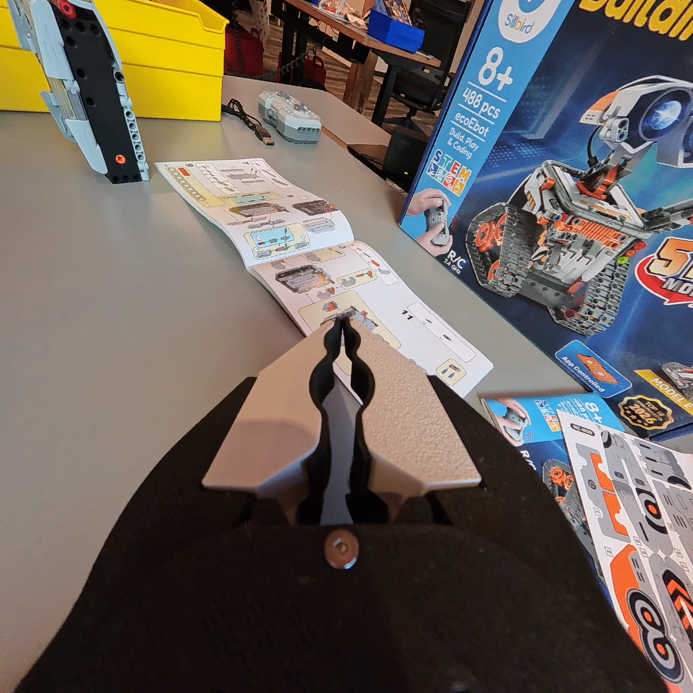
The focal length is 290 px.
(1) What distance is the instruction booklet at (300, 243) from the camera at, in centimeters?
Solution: Depth: 26.8 cm.
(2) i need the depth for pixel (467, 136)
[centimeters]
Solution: Roughly 25.9 cm.
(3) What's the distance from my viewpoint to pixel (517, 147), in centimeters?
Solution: That's 23.5 cm.
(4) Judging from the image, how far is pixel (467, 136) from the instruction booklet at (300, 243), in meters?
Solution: approx 0.178 m
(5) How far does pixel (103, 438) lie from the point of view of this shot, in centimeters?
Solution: Roughly 14.1 cm from the viewpoint.
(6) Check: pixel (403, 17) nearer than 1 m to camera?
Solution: no
